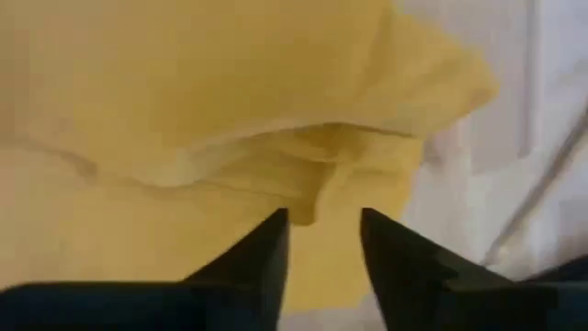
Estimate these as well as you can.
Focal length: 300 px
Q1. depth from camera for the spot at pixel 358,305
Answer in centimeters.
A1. 22.7

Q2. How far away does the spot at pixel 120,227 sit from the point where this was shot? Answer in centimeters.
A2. 16.9

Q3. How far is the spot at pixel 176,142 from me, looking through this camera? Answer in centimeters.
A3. 14.9

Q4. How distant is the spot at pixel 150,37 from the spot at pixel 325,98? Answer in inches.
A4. 3.3

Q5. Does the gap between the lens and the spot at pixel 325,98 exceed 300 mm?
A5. No

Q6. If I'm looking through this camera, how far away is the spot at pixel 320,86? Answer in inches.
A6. 5.8

